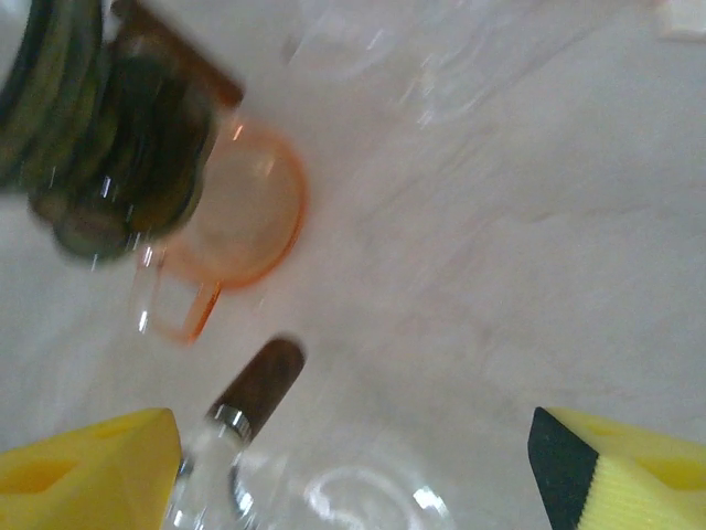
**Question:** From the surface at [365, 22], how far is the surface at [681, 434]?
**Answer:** Roughly 0.268 m.

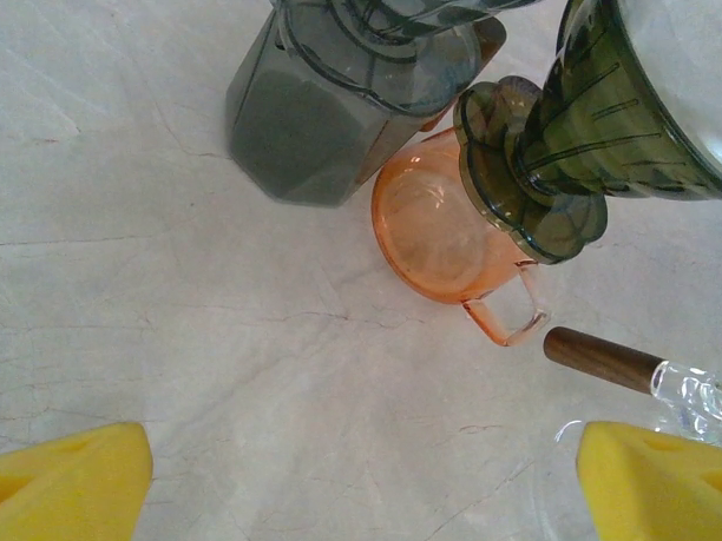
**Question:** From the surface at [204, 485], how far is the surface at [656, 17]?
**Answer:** Roughly 0.236 m.

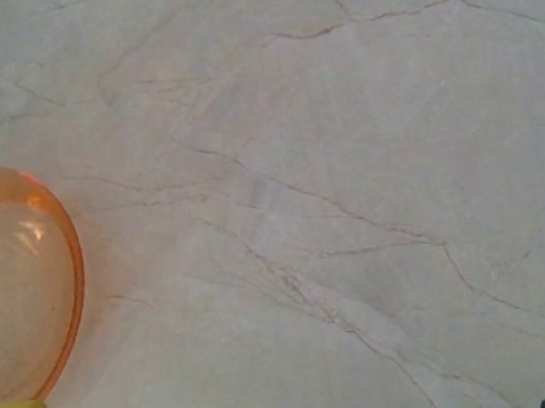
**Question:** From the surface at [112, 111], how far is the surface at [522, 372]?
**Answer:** Roughly 0.174 m.

